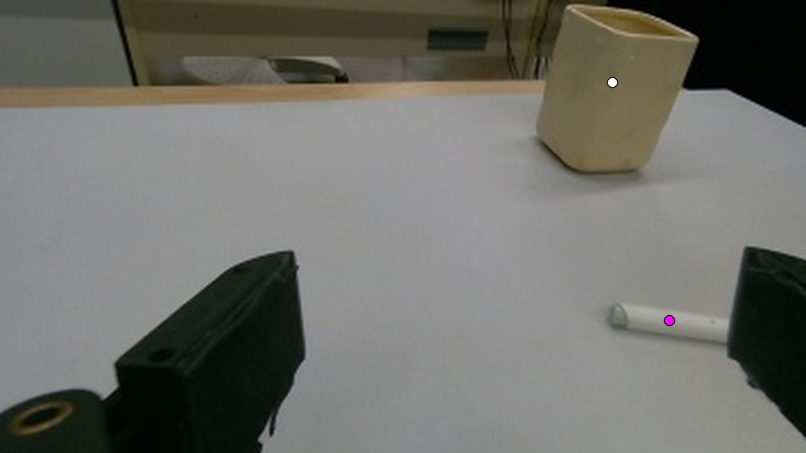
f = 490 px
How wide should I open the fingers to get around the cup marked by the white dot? The cup marked by the white dot is approximately 3.8 inches in width.
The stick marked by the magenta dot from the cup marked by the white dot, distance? Measured point to point, the stick marked by the magenta dot and the cup marked by the white dot are 6.8 inches apart.
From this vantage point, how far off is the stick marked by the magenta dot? The depth at the stick marked by the magenta dot is 9.9 inches.
